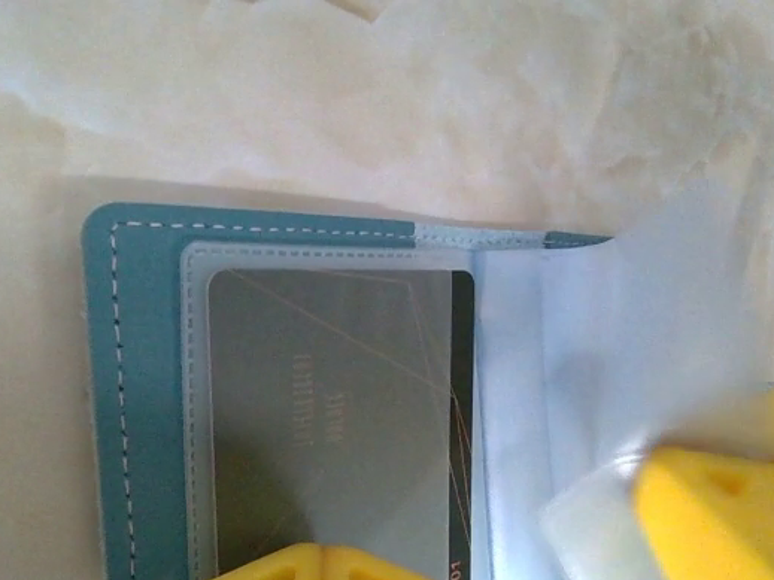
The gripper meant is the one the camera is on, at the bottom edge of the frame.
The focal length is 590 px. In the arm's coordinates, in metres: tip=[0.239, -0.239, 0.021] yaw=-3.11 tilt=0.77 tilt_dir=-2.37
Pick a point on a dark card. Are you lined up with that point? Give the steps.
Dark card: pixel (327, 418)
Where the gripper would land if lowered vertically: (297, 565)
Error right in the image ≈ 0.005 m
Error up in the image ≈ 0.025 m
Image right, in the arm's axes = (cos(yaw), sin(yaw)) = (cos(-3.11), sin(-3.11)) = (-1.000, -0.032)
Image up, in the arm's axes = (-sin(yaw), cos(yaw)) = (0.032, -1.000)
Move = error right × image right + error up × image up = 0.005 × (-1.000, -0.032) + 0.025 × (0.032, -1.000) = (-0.004, -0.025) m
Target = tip + move = (0.239, -0.239) + (-0.004, -0.025) = (0.235, -0.264) m
Distance to move = √((-0.004)² + (-0.025)²) = 0.025 m
Lined up (within 0.02 m)? 0.025 ≥ 0.02, so no
